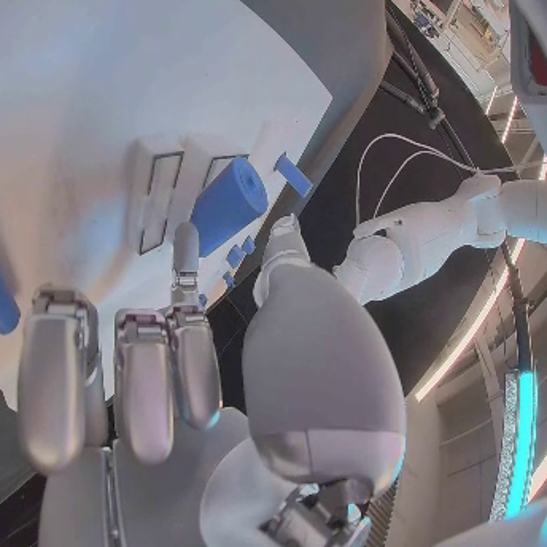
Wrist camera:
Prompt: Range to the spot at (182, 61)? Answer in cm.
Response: 6.9 cm

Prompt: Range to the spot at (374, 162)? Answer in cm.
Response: 62.8 cm

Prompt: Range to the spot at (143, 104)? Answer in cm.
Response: 6.7 cm

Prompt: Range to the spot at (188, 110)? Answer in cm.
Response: 9.0 cm

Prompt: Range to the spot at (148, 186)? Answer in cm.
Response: 8.4 cm

